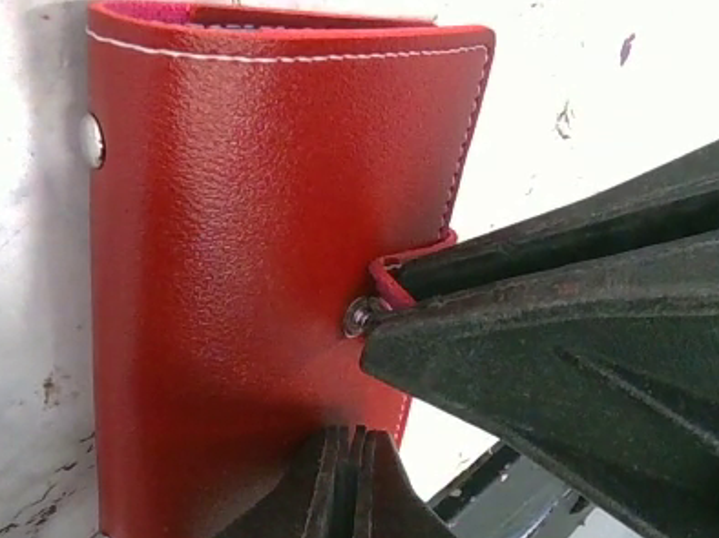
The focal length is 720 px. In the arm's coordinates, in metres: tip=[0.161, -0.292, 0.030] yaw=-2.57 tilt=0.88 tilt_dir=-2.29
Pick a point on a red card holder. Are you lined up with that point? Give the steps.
Red card holder: at (283, 146)
Going straight down, the gripper lands at: (286, 403)
Gap right in the picture ≈ -0.014 m
Gap up in the picture ≈ 0.069 m
Picture right, in the arm's axes = (cos(yaw), sin(yaw)) = (cos(-2.57), sin(-2.57)) = (-0.841, -0.541)
Picture up, in the arm's axes = (-sin(yaw), cos(yaw)) = (0.541, -0.841)
Move = gap right × picture right + gap up × picture up = -0.014 × (-0.841, -0.541) + 0.069 × (0.541, -0.841) = (0.049, -0.050) m
Goal = tip + move = (0.161, -0.292) + (0.049, -0.050) = (0.210, -0.342) m
Length of the move = √(0.049² + (-0.050)²) = 0.070 m
Lined up (within 0.02 m)? 0.070 ≥ 0.02, so no
